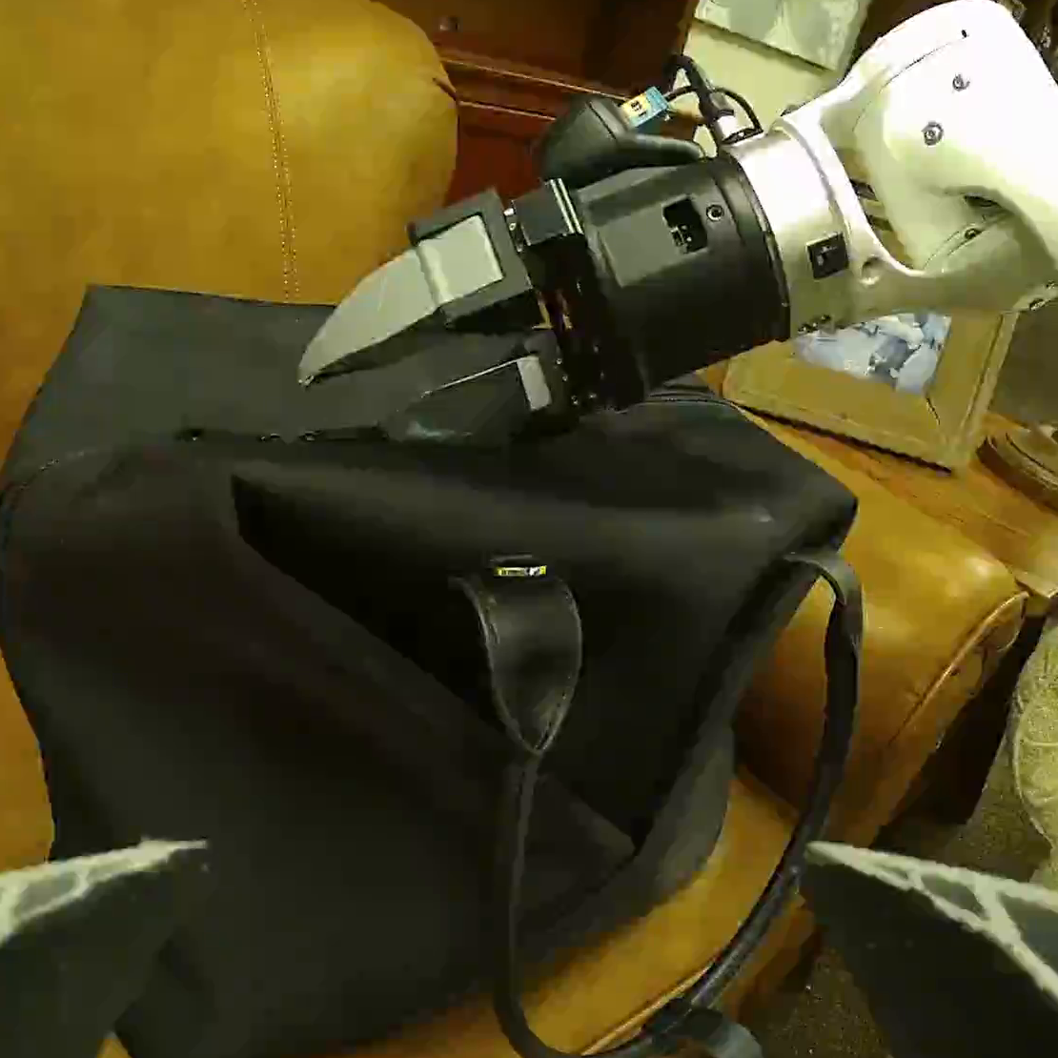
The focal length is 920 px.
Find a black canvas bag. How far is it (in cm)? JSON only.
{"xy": [258, 667], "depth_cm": 30.3}
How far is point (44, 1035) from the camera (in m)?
0.081
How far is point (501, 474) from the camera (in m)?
0.334
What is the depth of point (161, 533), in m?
0.277
